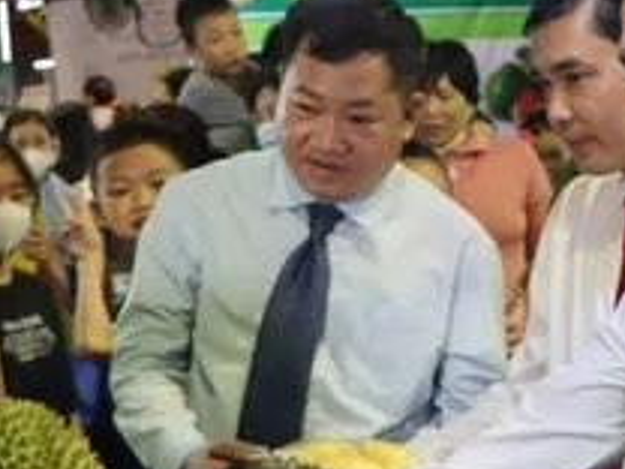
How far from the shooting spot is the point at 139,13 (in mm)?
10913

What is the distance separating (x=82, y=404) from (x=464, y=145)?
65.2 inches

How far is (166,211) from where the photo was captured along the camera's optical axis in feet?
10.8

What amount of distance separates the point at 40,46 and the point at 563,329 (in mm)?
14465

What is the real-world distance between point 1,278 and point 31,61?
40.8 feet

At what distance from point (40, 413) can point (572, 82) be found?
3.36 ft

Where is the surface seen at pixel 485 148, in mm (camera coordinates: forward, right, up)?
(6071, 550, 272)

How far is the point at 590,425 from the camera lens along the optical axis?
2.35 m

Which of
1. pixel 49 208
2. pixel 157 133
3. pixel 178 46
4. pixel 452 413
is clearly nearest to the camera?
pixel 452 413

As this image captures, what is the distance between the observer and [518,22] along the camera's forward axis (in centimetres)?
1073

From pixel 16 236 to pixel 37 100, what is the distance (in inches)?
364

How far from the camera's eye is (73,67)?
11.7 m

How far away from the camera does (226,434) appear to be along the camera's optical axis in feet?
10.5

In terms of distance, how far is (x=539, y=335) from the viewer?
9.82 ft

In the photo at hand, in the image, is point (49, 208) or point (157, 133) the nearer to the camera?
point (157, 133)

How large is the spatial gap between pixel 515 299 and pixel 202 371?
226 centimetres

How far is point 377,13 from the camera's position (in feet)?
10.3

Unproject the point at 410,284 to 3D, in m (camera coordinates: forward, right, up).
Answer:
(3.15, 0.16, -0.08)

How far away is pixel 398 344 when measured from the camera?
3138 millimetres

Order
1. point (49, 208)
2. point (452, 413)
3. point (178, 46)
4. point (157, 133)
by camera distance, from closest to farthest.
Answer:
point (452, 413) < point (157, 133) < point (49, 208) < point (178, 46)

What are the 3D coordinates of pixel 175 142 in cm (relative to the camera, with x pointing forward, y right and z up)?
(507, -36, 24)
